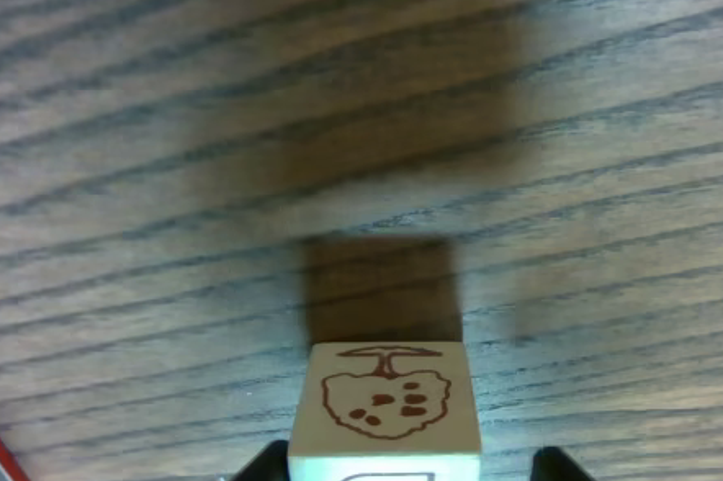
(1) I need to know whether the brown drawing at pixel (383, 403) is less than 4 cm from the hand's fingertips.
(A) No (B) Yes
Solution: (B) Yes
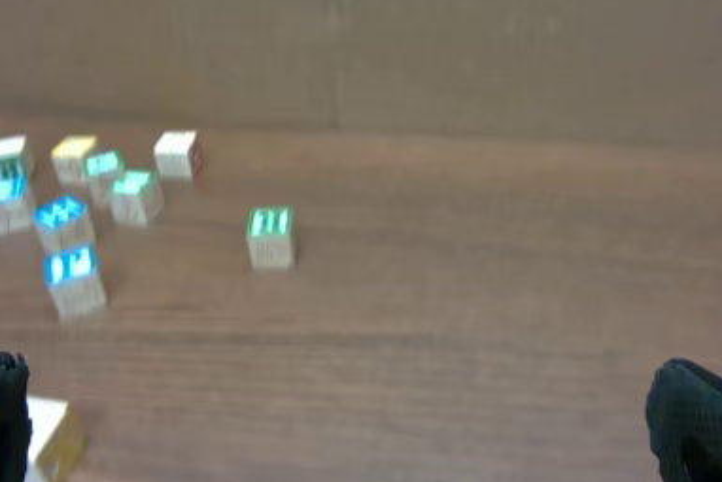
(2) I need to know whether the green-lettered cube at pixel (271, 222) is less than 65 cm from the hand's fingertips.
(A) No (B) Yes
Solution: (B) Yes
